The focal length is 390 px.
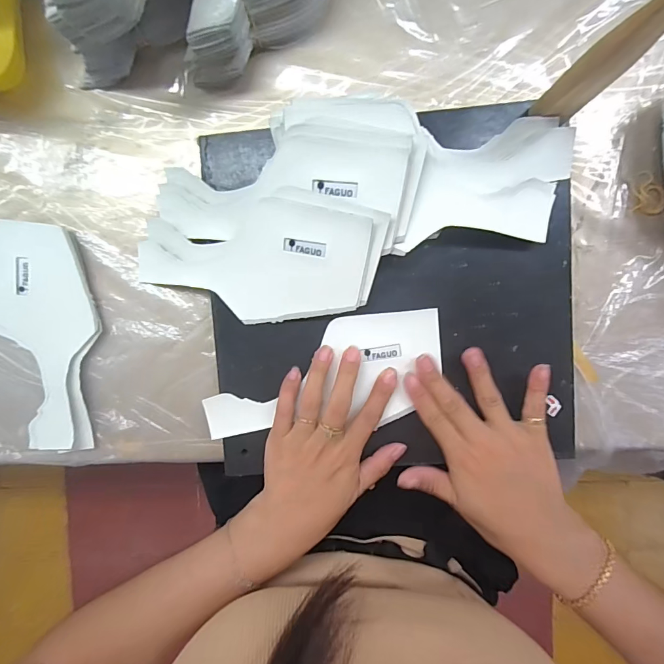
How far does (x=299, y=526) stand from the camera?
310 mm

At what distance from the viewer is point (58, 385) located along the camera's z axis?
0.359 metres

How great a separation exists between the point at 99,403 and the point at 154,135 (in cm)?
25.6

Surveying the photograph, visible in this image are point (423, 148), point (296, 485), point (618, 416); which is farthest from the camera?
point (618, 416)

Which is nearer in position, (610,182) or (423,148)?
(423,148)

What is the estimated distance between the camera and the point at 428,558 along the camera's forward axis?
36.4 cm

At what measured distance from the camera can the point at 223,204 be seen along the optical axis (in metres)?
0.318

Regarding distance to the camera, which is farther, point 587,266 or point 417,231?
point 587,266

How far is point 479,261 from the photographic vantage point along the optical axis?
330 mm

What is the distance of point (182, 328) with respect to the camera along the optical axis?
364 mm

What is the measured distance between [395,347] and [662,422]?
0.807 ft

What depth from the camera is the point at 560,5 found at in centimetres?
32.5

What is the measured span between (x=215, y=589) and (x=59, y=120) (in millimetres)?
424

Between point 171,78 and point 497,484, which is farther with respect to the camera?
point 171,78

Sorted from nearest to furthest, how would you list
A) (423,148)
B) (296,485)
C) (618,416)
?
(423,148)
(296,485)
(618,416)

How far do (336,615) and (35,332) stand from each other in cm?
34.9

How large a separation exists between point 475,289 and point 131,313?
31.2 cm

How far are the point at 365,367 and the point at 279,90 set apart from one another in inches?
10.12

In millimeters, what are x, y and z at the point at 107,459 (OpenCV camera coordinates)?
(-216, 122, 374)

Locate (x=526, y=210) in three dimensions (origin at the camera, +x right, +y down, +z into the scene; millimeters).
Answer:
(154, -97, 312)

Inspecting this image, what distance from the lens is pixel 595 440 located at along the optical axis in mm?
358

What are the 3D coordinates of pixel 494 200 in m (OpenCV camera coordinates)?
(0.128, -0.104, 0.311)

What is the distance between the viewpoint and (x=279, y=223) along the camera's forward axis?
309 mm
